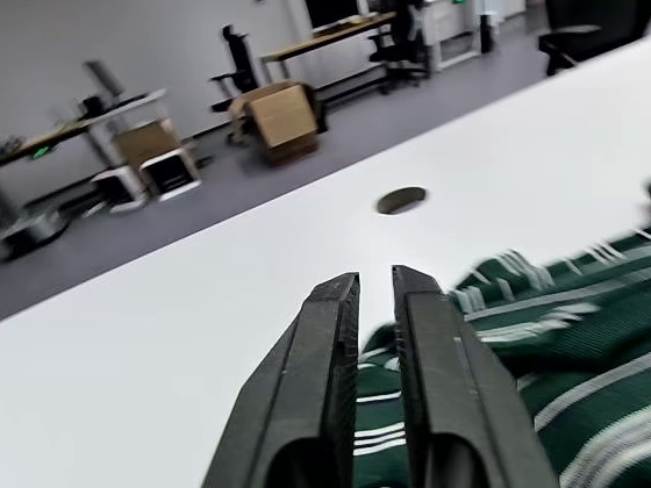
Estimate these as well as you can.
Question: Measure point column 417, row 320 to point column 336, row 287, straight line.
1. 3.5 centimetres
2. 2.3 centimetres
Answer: 2.

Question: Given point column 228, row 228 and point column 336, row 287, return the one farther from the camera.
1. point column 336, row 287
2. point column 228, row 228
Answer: 2.

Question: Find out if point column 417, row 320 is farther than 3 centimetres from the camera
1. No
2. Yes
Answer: 2.

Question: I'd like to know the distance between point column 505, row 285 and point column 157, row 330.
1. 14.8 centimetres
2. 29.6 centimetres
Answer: 2.

